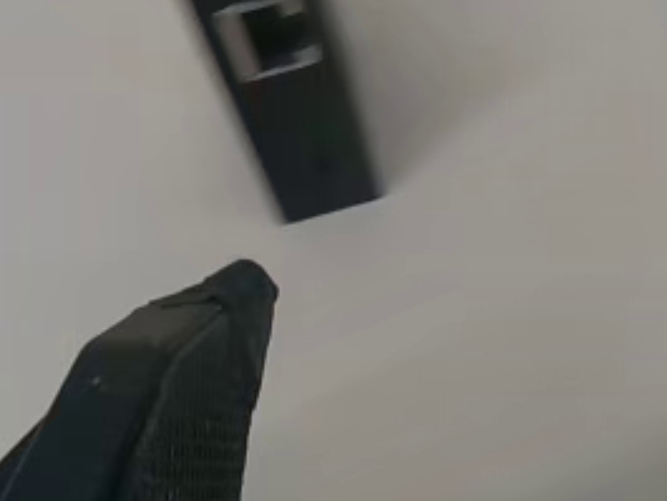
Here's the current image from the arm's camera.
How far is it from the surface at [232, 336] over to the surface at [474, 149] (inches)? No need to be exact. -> Approximately 4 in.
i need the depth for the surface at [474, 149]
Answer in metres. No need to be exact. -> Approximately 0.18 m.
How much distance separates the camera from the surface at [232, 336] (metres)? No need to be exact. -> Approximately 0.09 m.
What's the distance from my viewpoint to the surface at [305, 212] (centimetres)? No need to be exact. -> Approximately 18 cm.
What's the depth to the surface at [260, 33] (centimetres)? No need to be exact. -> Approximately 15 cm.
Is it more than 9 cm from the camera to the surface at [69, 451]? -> No.
